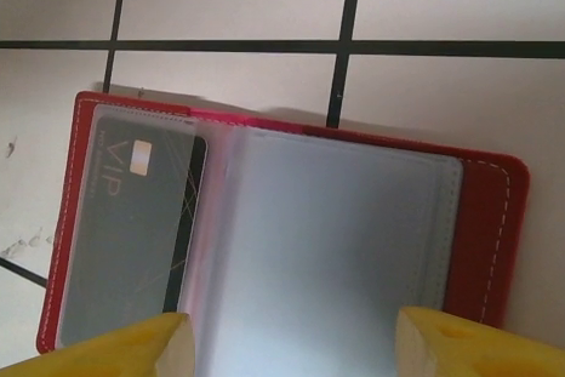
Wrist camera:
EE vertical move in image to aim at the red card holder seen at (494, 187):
up
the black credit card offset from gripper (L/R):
5.0 centimeters left
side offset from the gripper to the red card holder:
4.5 centimeters right
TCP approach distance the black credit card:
7.2 centimeters
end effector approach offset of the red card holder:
2.5 centimeters
